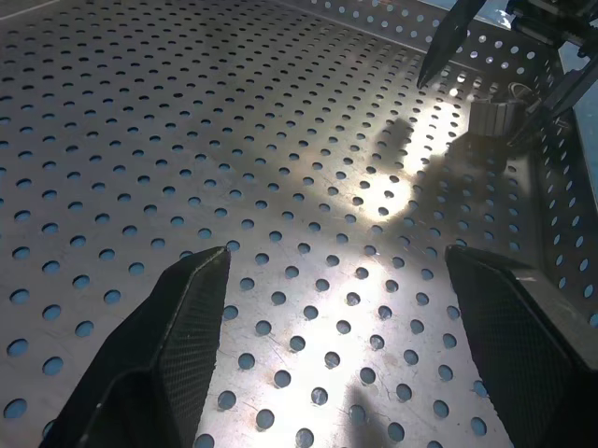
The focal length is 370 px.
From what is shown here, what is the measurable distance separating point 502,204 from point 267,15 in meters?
0.27

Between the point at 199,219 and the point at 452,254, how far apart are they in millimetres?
122

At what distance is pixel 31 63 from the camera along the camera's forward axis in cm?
24.5

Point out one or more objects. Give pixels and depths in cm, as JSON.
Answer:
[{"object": "corner rollers", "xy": [491, 117], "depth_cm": 25.9}]

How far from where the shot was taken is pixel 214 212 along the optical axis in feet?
0.61

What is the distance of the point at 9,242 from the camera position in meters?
0.16

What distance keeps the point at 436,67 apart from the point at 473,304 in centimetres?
22.7

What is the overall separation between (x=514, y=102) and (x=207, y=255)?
26.1 centimetres

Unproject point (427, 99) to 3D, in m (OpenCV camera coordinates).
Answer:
(0.106, -0.106, 0.299)

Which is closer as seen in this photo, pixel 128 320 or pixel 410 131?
pixel 128 320

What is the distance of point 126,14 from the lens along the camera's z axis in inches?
12.13

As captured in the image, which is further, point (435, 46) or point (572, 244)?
point (435, 46)

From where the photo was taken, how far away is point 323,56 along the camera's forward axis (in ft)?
1.02

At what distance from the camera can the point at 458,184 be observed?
0.23 metres

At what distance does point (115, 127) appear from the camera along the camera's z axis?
216mm

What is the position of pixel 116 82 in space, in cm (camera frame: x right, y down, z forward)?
(-12.3, -9.8, 24.5)

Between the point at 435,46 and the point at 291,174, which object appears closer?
the point at 291,174

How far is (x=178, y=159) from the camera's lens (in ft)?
0.68
